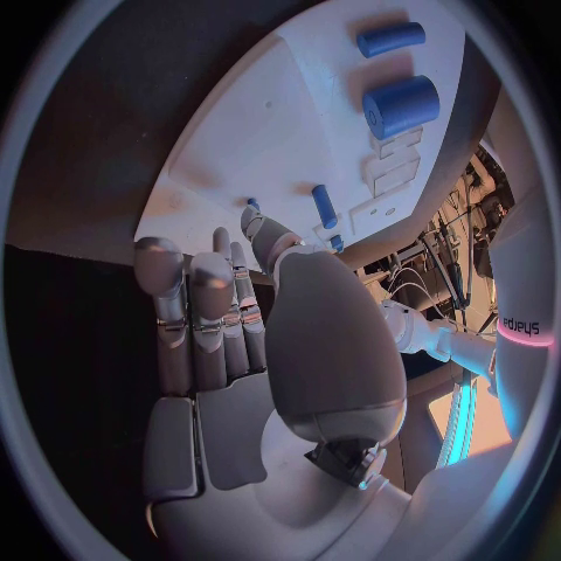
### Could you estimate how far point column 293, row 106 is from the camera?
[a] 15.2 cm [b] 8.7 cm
[b] 8.7 cm

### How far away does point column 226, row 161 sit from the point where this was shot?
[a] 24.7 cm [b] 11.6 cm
[b] 11.6 cm

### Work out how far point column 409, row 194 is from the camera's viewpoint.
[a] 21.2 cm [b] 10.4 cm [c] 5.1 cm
[a] 21.2 cm

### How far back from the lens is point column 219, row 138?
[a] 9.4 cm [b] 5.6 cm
[a] 9.4 cm

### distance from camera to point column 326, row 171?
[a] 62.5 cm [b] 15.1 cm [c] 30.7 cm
[b] 15.1 cm

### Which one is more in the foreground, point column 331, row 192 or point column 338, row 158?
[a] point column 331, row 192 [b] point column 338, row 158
[b] point column 338, row 158

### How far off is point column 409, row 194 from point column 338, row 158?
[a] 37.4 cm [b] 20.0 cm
[b] 20.0 cm

